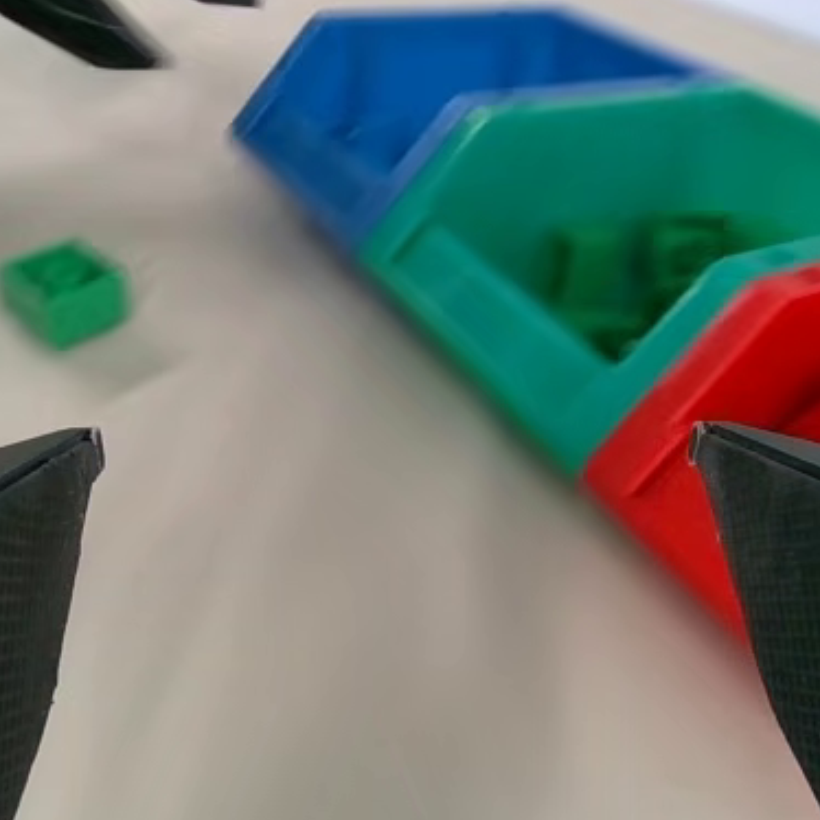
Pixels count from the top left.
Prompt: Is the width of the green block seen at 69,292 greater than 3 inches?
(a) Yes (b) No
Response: (b) No

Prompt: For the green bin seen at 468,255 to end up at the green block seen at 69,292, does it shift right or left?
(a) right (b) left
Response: (b) left

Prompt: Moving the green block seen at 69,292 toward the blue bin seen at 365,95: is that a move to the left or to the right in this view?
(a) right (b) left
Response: (a) right

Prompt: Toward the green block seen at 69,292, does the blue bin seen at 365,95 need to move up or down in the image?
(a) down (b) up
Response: (a) down

